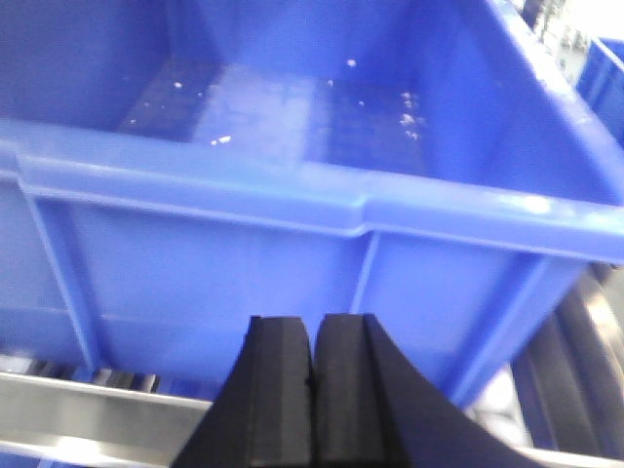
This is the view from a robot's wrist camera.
the spot at pixel <550, 420>-to-spot at pixel <485, 59> depth gap = 6.9cm
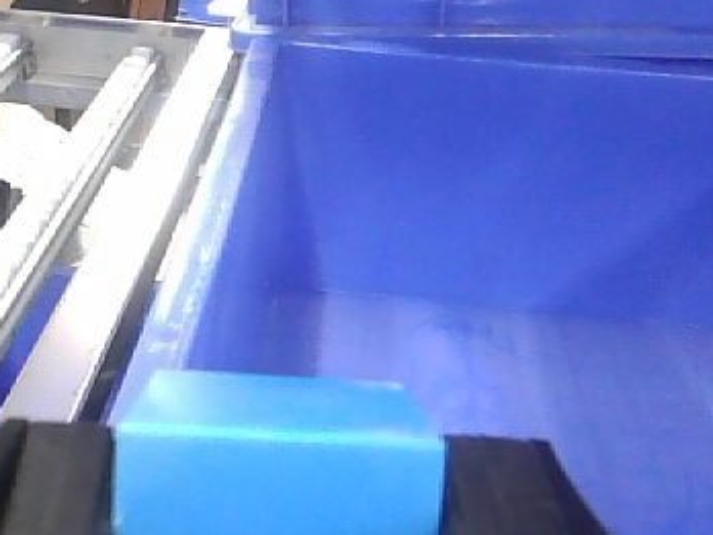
the spot at pixel <179, 333>-to-spot at pixel <556, 361> depth gap = 30.9cm
